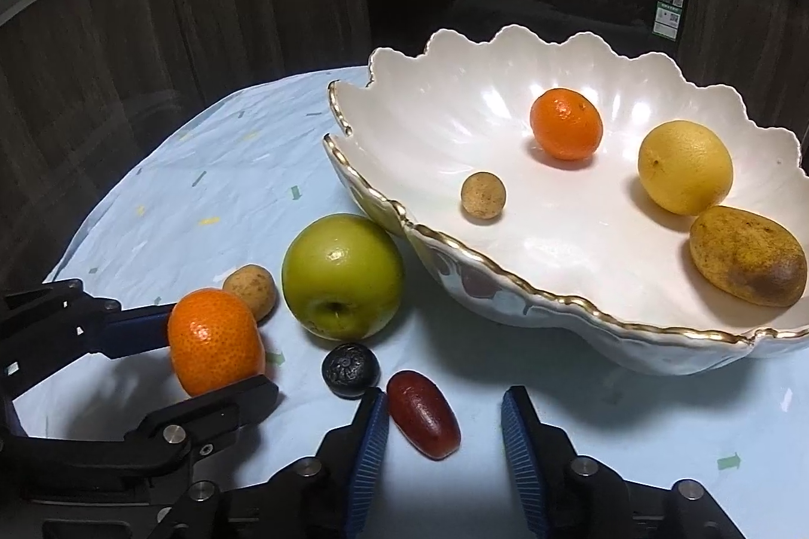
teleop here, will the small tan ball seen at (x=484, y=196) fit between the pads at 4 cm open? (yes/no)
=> Yes.
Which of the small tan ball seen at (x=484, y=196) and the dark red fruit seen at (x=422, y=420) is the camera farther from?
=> That would be the small tan ball.
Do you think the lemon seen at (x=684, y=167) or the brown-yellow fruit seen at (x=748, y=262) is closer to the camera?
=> Closer: the brown-yellow fruit
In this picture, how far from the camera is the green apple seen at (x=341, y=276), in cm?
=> Maybe 11.9 cm.
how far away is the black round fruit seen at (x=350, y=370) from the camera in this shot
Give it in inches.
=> That's 5.1 in.
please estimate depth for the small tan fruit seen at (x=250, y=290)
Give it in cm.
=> The depth is 14.2 cm.
